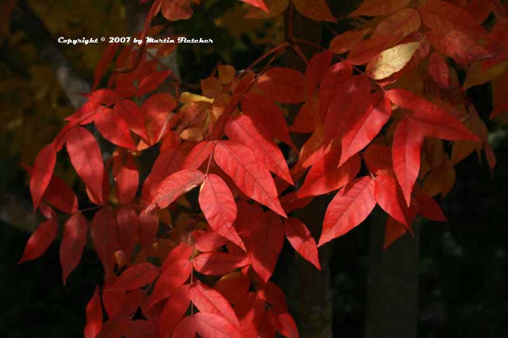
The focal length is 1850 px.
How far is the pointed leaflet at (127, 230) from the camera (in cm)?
126.4
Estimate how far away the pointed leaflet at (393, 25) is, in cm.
116.7
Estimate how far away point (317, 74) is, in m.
1.20
